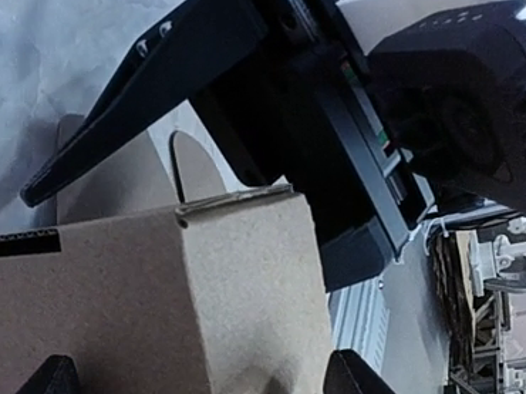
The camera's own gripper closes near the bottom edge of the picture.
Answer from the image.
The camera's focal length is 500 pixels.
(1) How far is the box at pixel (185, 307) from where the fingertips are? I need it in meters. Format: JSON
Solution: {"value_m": 0.025}
